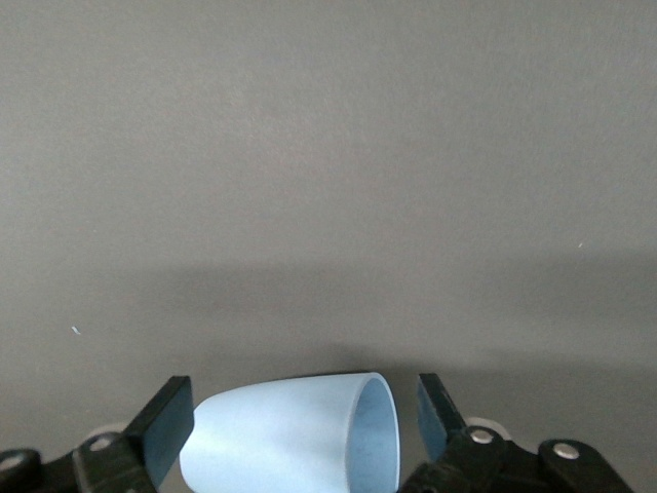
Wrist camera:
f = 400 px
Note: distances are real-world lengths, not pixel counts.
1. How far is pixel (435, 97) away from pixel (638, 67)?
I get 8.6 centimetres.
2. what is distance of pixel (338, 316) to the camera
Approximately 23.4 centimetres.
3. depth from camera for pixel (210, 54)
That's 23.3 centimetres.
